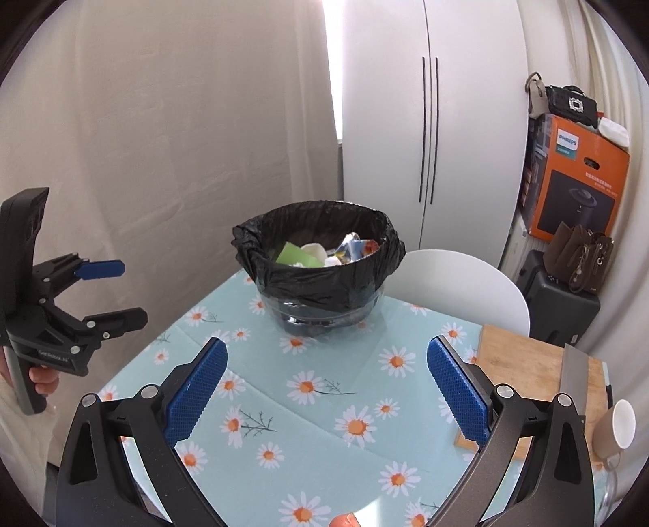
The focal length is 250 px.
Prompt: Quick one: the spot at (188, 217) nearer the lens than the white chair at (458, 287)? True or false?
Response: False

